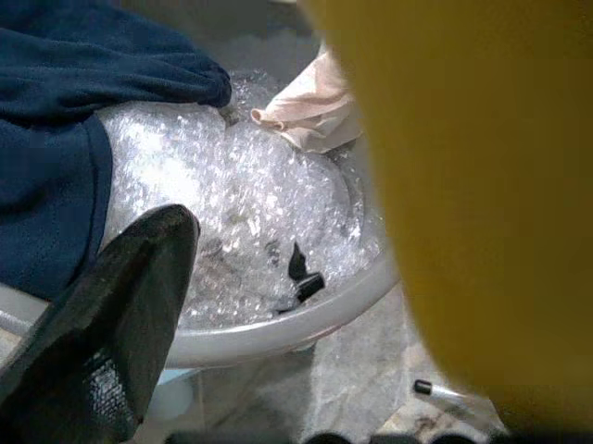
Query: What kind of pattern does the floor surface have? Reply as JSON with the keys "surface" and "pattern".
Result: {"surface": "floor", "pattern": "marbled"}
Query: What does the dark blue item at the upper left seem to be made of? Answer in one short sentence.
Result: It seems to be made of soft fabric.
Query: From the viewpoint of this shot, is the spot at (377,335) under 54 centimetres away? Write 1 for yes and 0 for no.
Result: 0
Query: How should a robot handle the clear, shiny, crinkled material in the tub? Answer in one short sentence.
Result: Pinch a loose fold gently and lift slowly so that it doesn't tear or drag other items out.
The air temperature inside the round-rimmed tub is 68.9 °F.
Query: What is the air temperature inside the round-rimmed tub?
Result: 68.9 °F
